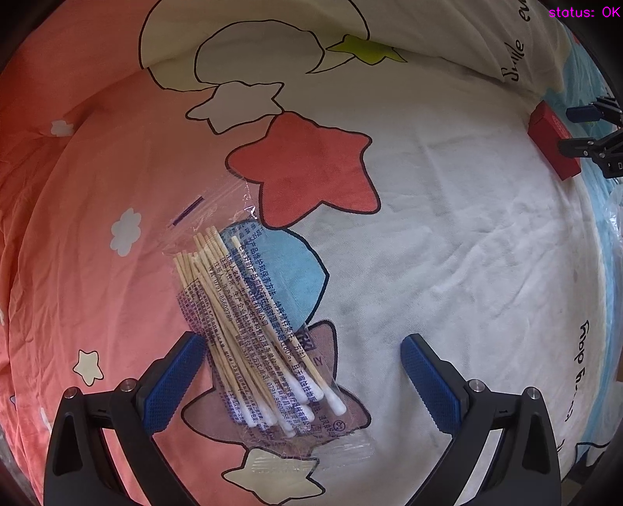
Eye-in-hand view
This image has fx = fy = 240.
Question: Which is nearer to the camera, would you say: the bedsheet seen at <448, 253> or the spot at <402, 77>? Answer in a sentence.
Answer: Between the bedsheet seen at <448, 253> and the spot at <402, 77>, the lens is nearest to the bedsheet seen at <448, 253>.

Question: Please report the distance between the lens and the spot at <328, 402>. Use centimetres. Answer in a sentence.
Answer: The spot at <328, 402> lies at roughly 9.5 cm from the camera.

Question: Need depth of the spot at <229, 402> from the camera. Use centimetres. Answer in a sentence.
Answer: From the viewpoint of this photo, the spot at <229, 402> is 9.9 cm away.

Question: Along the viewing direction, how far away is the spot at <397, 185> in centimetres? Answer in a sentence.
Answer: The spot at <397, 185> sits 11.7 cm from the camera.

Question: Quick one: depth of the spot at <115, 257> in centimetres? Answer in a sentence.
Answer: The range from the camera to the spot at <115, 257> is 11.3 cm.

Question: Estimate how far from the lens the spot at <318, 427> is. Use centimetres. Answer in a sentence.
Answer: Measured from the camera, the spot at <318, 427> is 9.6 cm away.

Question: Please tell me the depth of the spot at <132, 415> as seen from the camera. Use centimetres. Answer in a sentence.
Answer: The depth of the spot at <132, 415> is 4.8 cm.

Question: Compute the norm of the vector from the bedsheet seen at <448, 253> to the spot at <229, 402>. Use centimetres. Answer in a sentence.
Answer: The actual distance between the bedsheet seen at <448, 253> and the spot at <229, 402> is close to 13.6 cm.

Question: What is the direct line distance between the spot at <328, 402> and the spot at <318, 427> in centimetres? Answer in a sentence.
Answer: The spot at <328, 402> and the spot at <318, 427> sit about 1.7 cm from each other.

